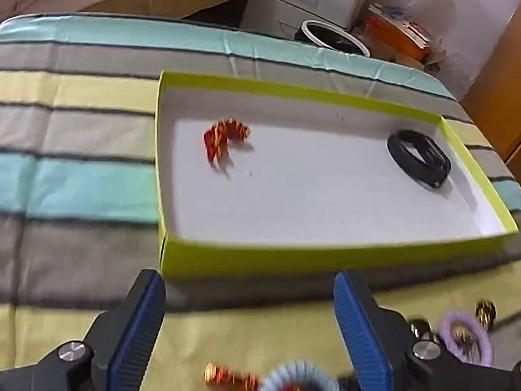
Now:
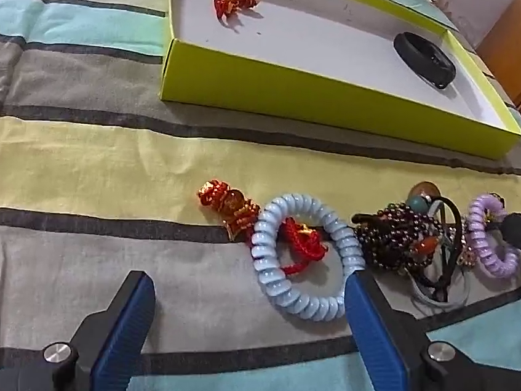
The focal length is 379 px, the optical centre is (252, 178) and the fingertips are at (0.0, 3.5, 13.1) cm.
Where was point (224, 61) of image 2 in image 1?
[217, 254]
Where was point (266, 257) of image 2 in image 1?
out of view
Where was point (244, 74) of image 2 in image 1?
[238, 258]
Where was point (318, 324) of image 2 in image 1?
out of view
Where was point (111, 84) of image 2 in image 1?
[113, 265]
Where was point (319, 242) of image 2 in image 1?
out of view
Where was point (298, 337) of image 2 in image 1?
out of view
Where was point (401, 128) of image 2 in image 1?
[394, 260]
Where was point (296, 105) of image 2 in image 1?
[290, 269]
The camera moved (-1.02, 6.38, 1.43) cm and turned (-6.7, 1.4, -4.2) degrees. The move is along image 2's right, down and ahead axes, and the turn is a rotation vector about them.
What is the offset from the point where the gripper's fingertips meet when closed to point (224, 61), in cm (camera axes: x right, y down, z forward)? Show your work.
In image 1: (217, 254)
Lens distortion: small
Corrected for the turn = (217, 254) rotated by (6.7, -1.4, 4.2) degrees = (204, 206)
Disparity in y = 206 - 61 = 145 px
Pixels from centre = 206 - 178 = 28 px
Depth = (focal length × move down - pixels from centre × move ahead) / disparity = (379 × 6.38 - 28 × 1.43) / 145 = (2418.02 - 40.04) / 145 = 2377.98 / 145 = 16.4 cm
Right of the camera = (x - centre x) × depth / focal length = (224 - 252) × 16.4 / 379 = -1.2 cm
Down from the camera = (y - centre y) × depth / focal length = (61 - 178) × 16.4 / 379 = -5.1 cm
From the fingertips = (right, down, depth) - fingertips = (-1.2, -5.1, 16.4) - (0.0, 3.5, 13.1) = (-1.2, -8.6, 3.3) cm
Between the fingers? no
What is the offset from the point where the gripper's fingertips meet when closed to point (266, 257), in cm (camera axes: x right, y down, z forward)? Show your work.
In image 1: out of view, so can't triangulate
Depth by eye ≈ 13.7 cm
Right of the camera = (x - centre x) × depth / focal length = (266 - 252) × 13.7 / 379 = 0.5 cm
Down from the camera = (y - centre y) × depth / focal length = (257 - 178) × 13.7 / 379 = 2.9 cm
From the fingertips = (right, down, depth) - fingertips = (0.5, 2.9, 13.7) - (0.0, 3.5, 13.1) = (0.5, -0.6, 0.6) cm
Between the fingers? maybe
